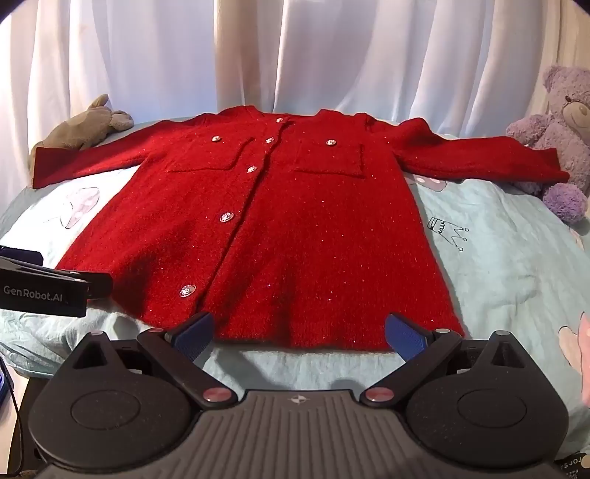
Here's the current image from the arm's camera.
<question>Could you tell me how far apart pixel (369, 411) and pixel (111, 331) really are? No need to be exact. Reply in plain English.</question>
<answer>25 centimetres</answer>
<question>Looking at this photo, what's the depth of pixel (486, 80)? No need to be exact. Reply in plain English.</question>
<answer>Looks like 47 centimetres.</answer>
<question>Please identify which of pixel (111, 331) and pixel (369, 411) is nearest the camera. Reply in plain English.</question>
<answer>Pixel (369, 411) sits closer.</answer>
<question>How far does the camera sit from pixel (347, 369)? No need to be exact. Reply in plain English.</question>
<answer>Around 21 centimetres.</answer>
